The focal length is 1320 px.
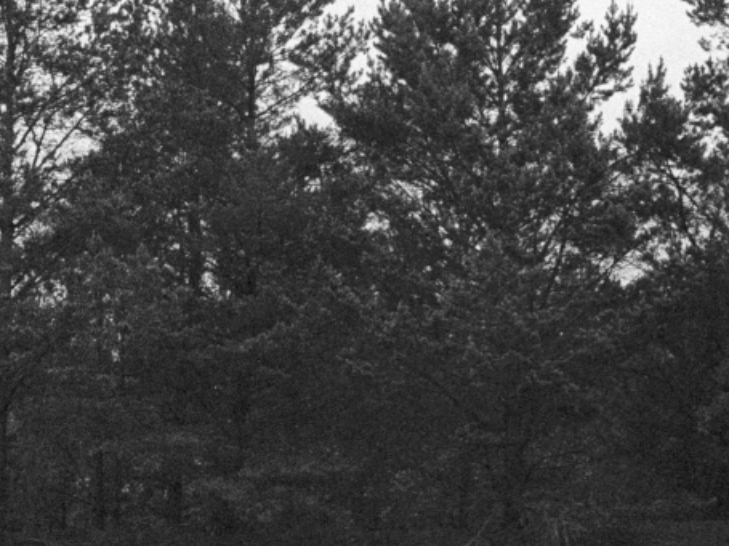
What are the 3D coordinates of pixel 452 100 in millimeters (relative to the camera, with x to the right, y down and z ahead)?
(1599, -3102, 24105)

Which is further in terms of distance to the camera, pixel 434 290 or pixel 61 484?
pixel 61 484

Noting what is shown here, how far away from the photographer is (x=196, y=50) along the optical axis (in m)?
26.4

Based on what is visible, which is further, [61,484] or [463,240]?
[61,484]

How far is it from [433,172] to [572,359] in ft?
14.8

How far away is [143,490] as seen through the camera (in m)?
29.2

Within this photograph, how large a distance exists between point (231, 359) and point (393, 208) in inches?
162

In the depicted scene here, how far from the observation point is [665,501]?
78.4 ft

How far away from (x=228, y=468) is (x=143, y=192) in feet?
17.4

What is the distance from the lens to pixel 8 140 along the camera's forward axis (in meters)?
24.5

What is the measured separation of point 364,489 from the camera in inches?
1010

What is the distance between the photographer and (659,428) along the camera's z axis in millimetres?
26200

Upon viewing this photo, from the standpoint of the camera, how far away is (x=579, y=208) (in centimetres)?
2439

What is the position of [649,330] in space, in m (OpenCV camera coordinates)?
(5.44, 1.10, 25.05)

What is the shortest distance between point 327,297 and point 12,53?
7692mm

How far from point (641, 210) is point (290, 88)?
24.6 feet

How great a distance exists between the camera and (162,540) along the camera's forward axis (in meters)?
26.0

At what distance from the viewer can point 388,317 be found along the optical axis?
2327cm

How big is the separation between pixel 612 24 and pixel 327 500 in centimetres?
1056

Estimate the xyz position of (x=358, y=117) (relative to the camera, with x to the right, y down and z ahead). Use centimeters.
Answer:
(-11, -292, 2534)

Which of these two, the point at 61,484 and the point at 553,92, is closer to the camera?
the point at 553,92
